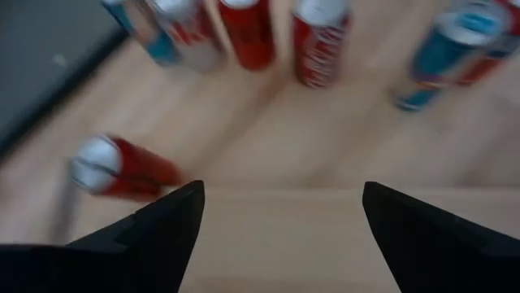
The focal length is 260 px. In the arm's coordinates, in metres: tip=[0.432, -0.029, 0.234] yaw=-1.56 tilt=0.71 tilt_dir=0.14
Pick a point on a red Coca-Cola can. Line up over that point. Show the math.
Red Coca-Cola can: pixel (322, 20)
Going straight down, the gripper lands at: (291, 226)
Offset right in the image ≈ 0.039 m
Offset up in the image ≈ 0.188 m
Image right, in the arm's axes = (cos(yaw), sin(yaw)) = (cos(-1.56), sin(-1.56)) = (0.011, -1.000)
Image up, in the arm's axes = (-sin(yaw), cos(yaw)) = (1.000, 0.011)
Move = offset right * image right + offset up * image up = 0.039 * (0.011, -1.000) + 0.188 * (1.000, 0.011) = (0.188, -0.037) m
Target = tip + move = (0.432, -0.029) + (0.188, -0.037) = (0.620, -0.066) m
Distance to move = sqrt(0.188^2 + (-0.037)^2) = 0.192 m
Already lined up (within 0.02 m)? 0.192 >= 0.02, so no
